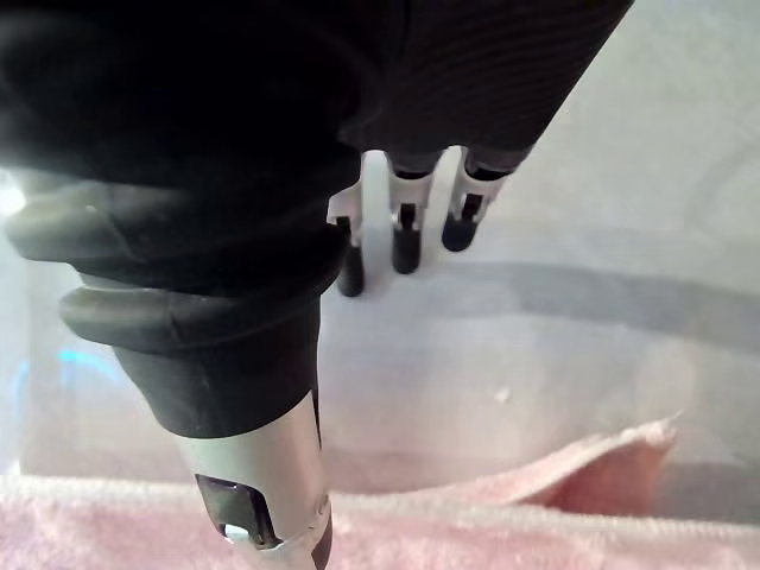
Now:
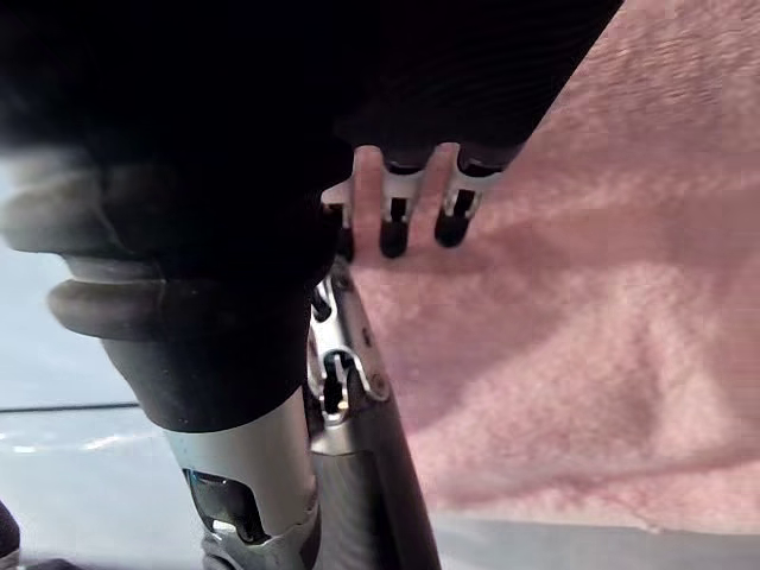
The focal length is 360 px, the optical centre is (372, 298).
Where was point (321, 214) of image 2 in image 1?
on the gripper
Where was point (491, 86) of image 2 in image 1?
on the gripper
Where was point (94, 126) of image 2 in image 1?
on the gripper
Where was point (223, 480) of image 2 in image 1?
on the gripper
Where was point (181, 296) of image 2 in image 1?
on the gripper
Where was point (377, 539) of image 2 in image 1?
out of view
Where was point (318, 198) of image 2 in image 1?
on the gripper
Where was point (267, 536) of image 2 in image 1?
on the gripper
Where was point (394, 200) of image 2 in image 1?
on the gripper
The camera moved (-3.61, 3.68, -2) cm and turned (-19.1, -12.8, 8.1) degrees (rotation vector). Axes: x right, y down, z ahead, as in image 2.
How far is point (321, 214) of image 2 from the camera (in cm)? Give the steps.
In image 1: it moves with the camera, so can't triangulate
Estimated depth ≈ 7.3 cm
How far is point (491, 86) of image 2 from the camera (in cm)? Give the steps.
In image 1: it moves with the camera, so can't triangulate
Estimated depth ≈ 5.1 cm
